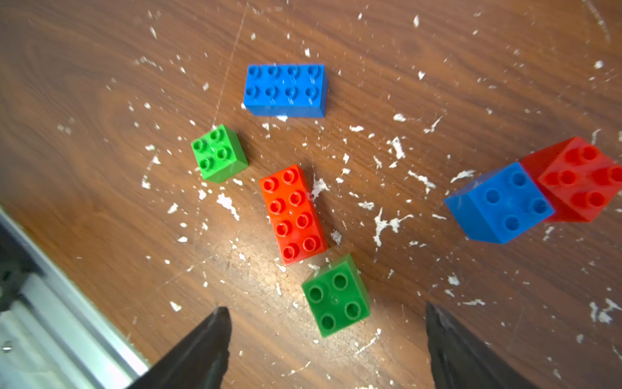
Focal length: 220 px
(1) Wiping the photo from its left edge toward its right edge, which gets reached sooner, the green square brick at [221, 159] or the blue square brick at [500, 206]?
Solution: the green square brick
(2) Which way, right or left, should the blue square brick at [500, 206] be pushed, as seen from the camera, to bring it to the middle of the picture?
Solution: left
(3) If the robot's leftward approach in the camera view was meant to end in line with the green square brick at [221, 159], which error did it make, stopped short or overshot?
Solution: stopped short
